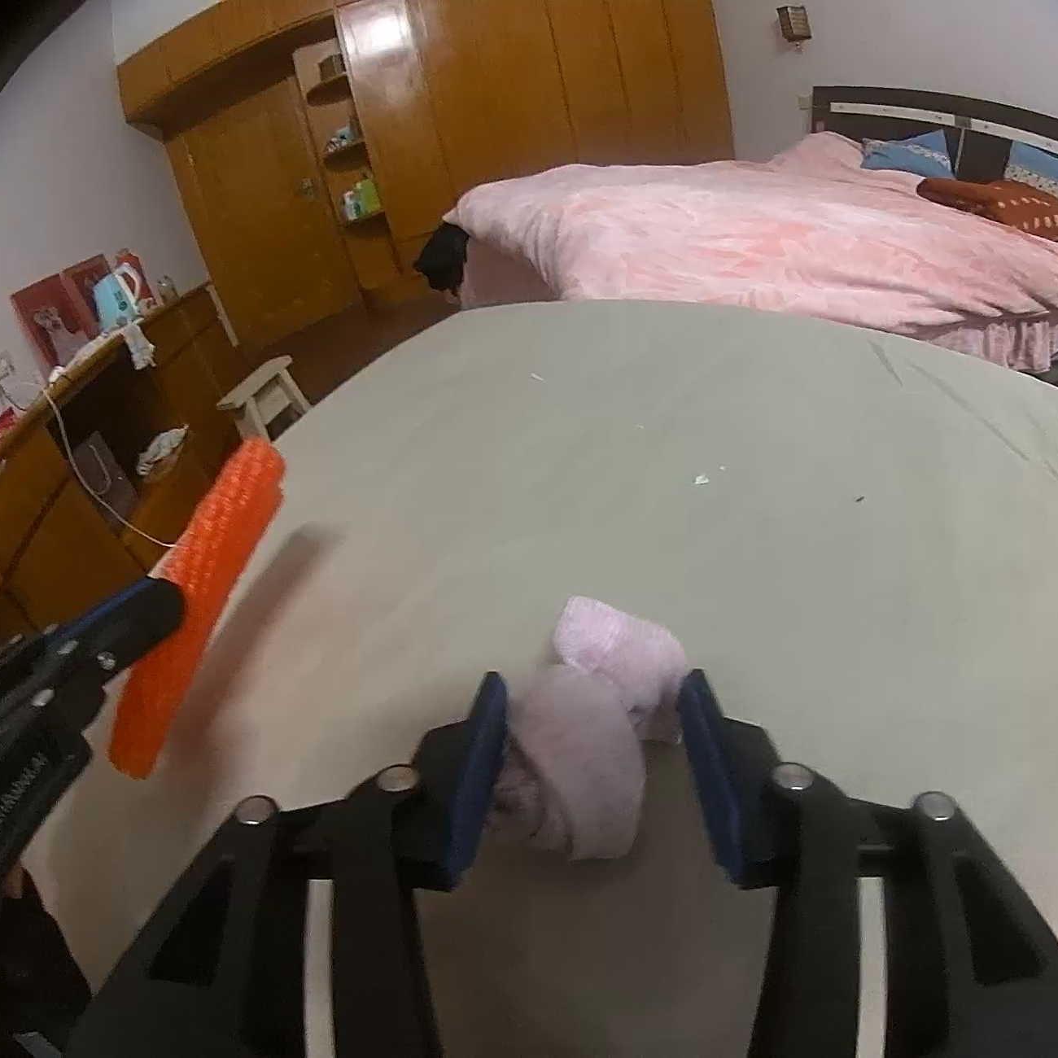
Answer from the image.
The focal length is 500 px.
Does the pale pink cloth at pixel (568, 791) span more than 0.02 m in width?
yes
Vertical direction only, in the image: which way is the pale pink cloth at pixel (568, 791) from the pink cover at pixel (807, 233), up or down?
down
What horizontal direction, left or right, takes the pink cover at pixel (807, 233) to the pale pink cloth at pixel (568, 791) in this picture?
left
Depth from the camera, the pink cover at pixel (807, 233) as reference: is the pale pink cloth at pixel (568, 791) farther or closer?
closer
